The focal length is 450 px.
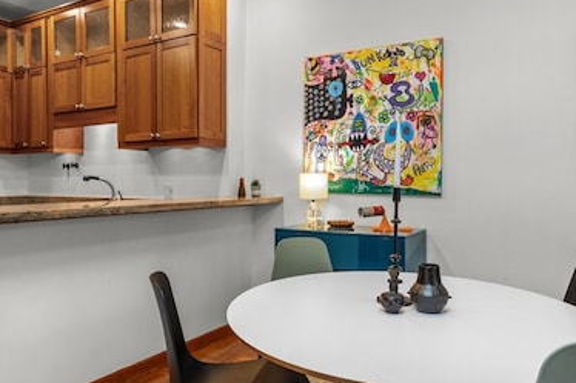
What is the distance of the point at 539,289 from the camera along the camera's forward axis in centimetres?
262

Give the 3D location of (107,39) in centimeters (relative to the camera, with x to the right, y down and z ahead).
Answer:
(-153, -130, 385)

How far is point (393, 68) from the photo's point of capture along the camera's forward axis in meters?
3.08

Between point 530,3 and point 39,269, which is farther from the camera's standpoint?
point 530,3

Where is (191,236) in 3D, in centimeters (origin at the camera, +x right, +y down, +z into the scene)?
(-65, 30, 311)

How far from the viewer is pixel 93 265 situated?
2465mm

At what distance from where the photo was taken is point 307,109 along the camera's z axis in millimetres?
3470

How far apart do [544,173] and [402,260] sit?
0.99 m

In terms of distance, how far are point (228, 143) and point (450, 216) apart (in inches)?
71.2

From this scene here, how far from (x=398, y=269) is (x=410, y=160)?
65.4 inches

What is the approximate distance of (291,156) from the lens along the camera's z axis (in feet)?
11.8

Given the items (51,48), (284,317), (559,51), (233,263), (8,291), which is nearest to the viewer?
(284,317)

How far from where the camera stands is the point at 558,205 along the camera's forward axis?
8.41 feet

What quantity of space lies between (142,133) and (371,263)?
2.12 meters

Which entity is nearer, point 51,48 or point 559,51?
point 559,51

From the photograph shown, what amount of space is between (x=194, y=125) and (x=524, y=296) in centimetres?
252

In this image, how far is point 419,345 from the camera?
1146 mm

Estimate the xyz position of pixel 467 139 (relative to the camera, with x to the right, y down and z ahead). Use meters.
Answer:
(1.16, -0.34, 2.83)

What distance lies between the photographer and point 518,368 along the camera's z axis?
100 centimetres

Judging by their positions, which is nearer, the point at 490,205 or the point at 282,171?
the point at 490,205

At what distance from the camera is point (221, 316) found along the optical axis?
342cm

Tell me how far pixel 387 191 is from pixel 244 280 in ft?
4.51

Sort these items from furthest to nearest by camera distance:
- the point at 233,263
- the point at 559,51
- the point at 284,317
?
the point at 233,263 → the point at 559,51 → the point at 284,317
